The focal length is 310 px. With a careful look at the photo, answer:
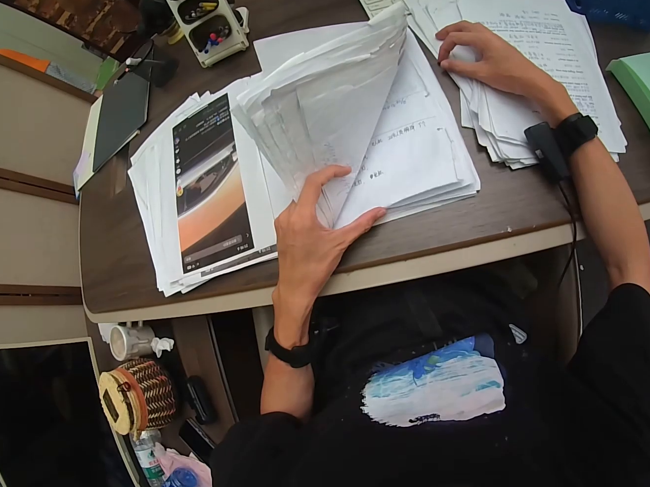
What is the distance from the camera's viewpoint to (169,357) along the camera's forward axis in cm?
60.2

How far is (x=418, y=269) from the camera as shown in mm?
346

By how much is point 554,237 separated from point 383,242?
221mm

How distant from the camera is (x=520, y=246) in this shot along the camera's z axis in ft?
1.02

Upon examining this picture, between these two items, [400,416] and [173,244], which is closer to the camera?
[400,416]

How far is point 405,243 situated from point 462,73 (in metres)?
0.25

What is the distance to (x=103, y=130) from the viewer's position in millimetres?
635

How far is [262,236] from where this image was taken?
0.41 metres

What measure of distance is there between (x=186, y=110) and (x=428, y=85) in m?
0.43

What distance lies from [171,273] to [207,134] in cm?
24.0

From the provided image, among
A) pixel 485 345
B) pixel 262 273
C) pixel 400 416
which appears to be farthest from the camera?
pixel 262 273

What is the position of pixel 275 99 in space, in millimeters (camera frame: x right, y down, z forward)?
(-44, -132, 253)

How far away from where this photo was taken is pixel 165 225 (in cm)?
46.7

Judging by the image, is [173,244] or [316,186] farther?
[173,244]

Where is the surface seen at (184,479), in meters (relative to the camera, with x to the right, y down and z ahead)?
(-0.348, 0.571, 0.513)

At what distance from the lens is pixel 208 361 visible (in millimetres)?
567

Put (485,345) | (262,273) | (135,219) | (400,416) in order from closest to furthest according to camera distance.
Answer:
(400,416) → (485,345) → (262,273) → (135,219)

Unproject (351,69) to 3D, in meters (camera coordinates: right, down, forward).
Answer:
(0.027, -0.180, 0.277)

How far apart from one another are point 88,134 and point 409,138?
3.042 ft

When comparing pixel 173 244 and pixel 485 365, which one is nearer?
pixel 485 365

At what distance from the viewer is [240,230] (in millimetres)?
418

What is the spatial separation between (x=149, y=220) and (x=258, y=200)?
24.1 cm

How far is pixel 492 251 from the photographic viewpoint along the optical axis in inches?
12.53
